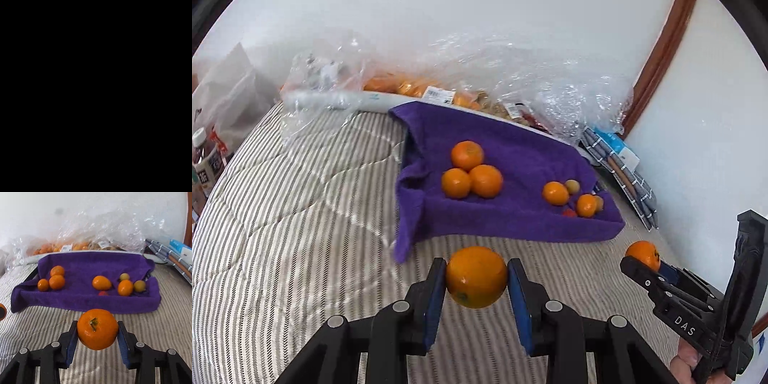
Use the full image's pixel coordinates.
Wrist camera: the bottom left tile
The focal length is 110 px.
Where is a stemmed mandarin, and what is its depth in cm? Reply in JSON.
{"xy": [97, 329], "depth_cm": 9.0}
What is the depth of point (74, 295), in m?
0.199
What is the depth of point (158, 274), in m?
0.303
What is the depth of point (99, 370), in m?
0.136
